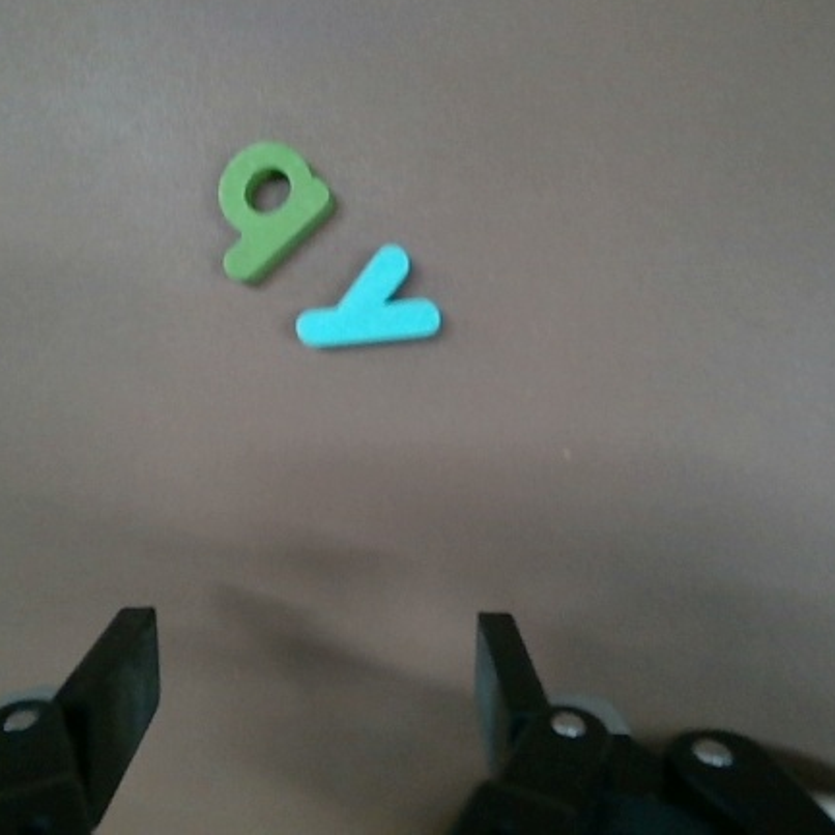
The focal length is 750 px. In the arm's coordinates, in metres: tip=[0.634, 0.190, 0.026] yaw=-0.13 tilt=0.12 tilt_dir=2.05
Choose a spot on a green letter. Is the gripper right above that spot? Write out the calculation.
Green letter: at (271, 209)
Where the gripper would land: (336, 599)
Offset right in the image: about -0.015 m
Offset up in the image: about 0.102 m
Image right, in the arm's axes = (cos(yaw), sin(yaw)) = (cos(-0.13), sin(-0.13)) = (0.992, -0.130)
Image up, in the arm's axes = (-sin(yaw), cos(yaw)) = (0.130, 0.992)
Move = offset right * image right + offset up * image up = -0.015 * (0.992, -0.130) + 0.102 * (0.130, 0.992) = (-0.002, 0.103) m
Goal = tip + move = (0.634, 0.190) + (-0.002, 0.103) = (0.632, 0.293) m
Length of the move = sqrt((-0.002)^2 + 0.103^2) = 0.103 m
Lined up (within 0.02 m)? 0.103 >= 0.02, so no
